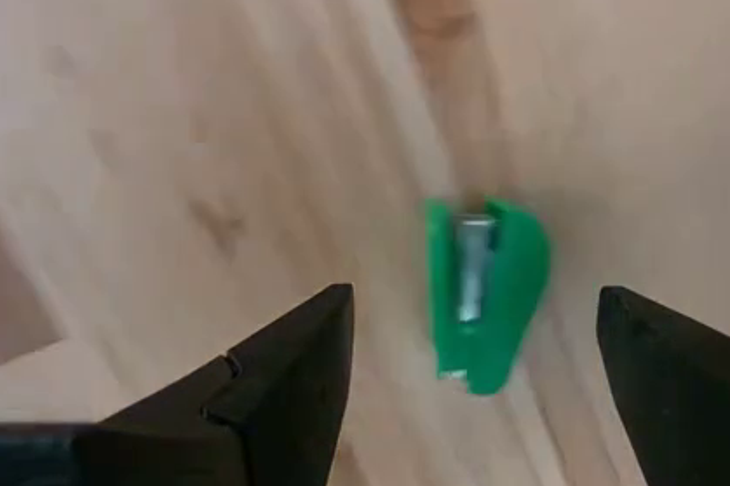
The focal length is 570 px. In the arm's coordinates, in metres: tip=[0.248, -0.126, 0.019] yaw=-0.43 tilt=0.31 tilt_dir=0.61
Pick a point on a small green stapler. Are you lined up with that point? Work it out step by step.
Small green stapler: pixel (485, 293)
Spot straight below the gripper: (477, 319)
Gap right in the picture: about 0.002 m
Gap up in the picture: about 0.005 m
Picture right, in the arm's axes = (cos(yaw), sin(yaw)) = (cos(-0.43), sin(-0.43)) = (0.909, -0.417)
Picture up, in the arm's axes = (-sin(yaw), cos(yaw)) = (0.417, 0.909)
Move = gap right * picture right + gap up * picture up = 0.002 * (0.909, -0.417) + 0.005 * (0.417, 0.909) = (0.004, 0.004) m
Target = tip + move = (0.248, -0.126) + (0.004, 0.004) = (0.252, -0.122) m
Distance to move = sqrt(0.004^2 + 0.004^2) = 0.006 m
Lined up (within 0.02 m)? 0.006 < 0.02, so yes
